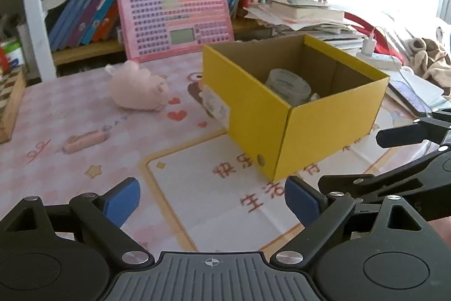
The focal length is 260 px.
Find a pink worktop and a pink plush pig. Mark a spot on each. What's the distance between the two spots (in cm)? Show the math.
Pink worktop: pixel (47, 135), depth ≈ 40.4 cm
Pink plush pig: pixel (138, 91), depth ≈ 44.4 cm
Gap across the image ≈ 18.5 cm
Depth gap = 44.4 − 40.4 = 4.0 cm
Distance = √(gap across the image² + depth gap²) = √(18.5² + 4.0²) = 18.9 cm
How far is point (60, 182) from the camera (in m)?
0.321
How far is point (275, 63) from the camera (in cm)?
51.6
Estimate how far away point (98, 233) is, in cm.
6.9
